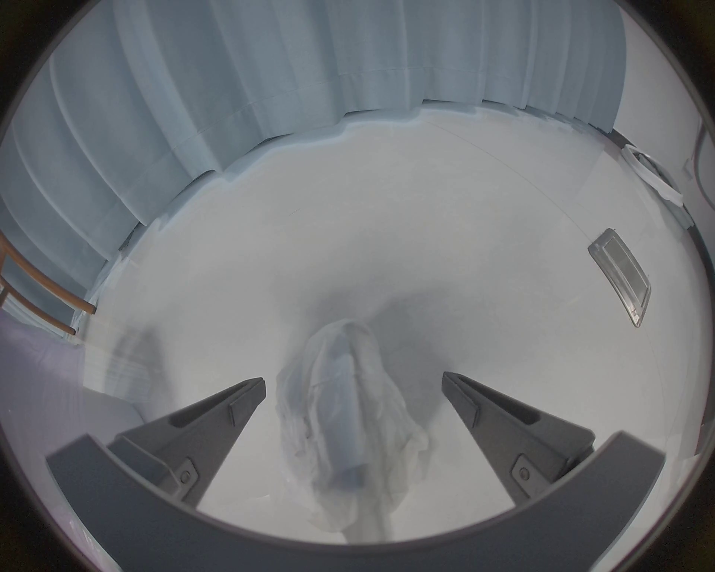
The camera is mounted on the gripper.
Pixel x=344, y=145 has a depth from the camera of 30.0 cm.
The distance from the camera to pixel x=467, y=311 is 13.0 cm.
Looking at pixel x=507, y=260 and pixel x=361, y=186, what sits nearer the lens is pixel x=507, y=260.
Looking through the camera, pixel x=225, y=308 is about 16.8 cm away.
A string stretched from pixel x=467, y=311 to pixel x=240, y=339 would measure 18.7 cm.
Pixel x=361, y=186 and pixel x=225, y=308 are 20.9 cm apart.
